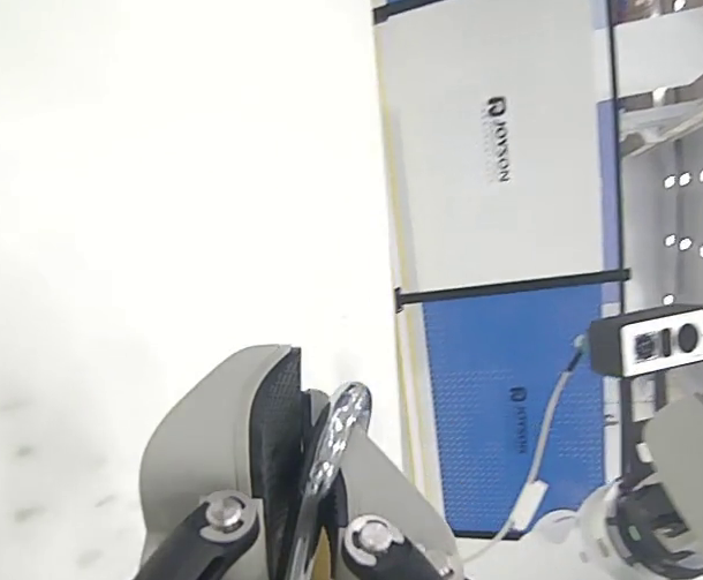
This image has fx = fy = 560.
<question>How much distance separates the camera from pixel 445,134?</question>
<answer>about 294.4cm</answer>
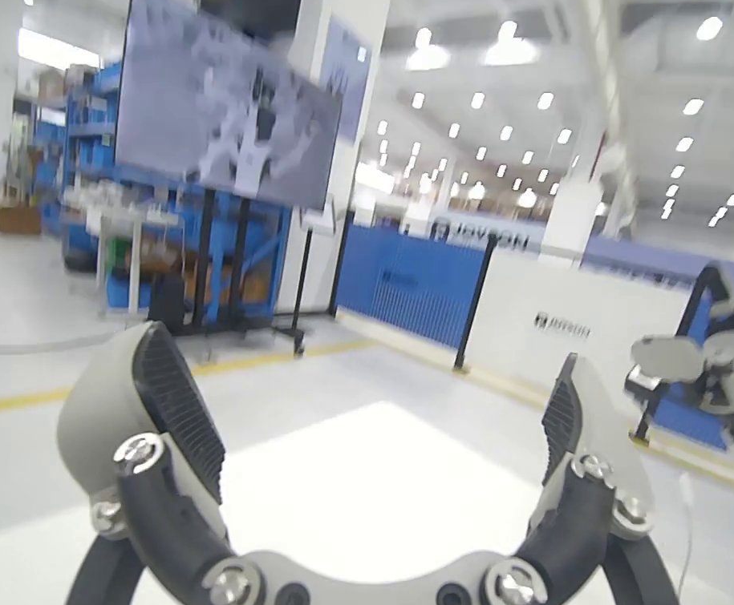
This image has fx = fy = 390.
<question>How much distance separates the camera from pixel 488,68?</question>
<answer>about 904.8cm</answer>
